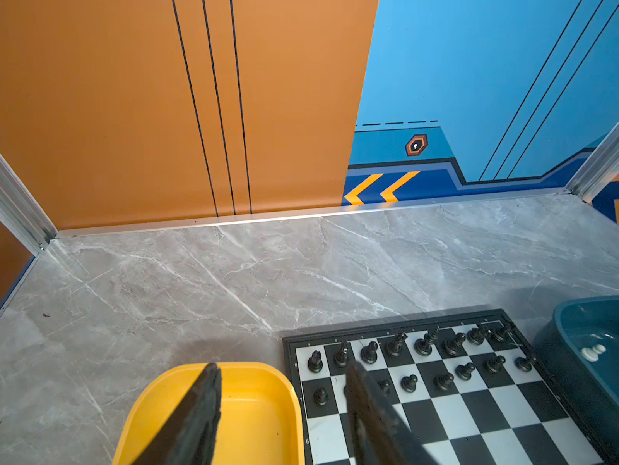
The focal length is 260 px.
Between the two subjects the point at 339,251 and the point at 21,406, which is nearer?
the point at 21,406

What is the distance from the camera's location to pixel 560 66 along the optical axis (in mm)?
499

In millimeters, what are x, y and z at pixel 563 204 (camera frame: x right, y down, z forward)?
(549, -59, 628)

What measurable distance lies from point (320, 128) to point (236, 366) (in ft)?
1.24

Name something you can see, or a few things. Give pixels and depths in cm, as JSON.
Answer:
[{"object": "yellow oblong plastic tray", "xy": [262, 402], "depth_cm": 29.9}]

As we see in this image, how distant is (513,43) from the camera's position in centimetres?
45.2

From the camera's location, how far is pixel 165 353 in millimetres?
331

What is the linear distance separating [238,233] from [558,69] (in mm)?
634

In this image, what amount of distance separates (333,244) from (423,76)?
0.996 feet

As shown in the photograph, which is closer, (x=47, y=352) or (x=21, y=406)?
(x=21, y=406)

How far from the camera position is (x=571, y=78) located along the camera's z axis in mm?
519

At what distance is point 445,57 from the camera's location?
44.1 centimetres

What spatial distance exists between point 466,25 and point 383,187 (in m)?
0.28

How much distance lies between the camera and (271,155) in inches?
19.00

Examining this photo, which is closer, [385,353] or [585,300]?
[385,353]

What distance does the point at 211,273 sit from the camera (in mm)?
422

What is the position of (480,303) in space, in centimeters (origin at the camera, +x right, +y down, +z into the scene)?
(25.9, 10.2, 43.0)

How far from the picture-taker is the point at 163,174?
46.0 cm
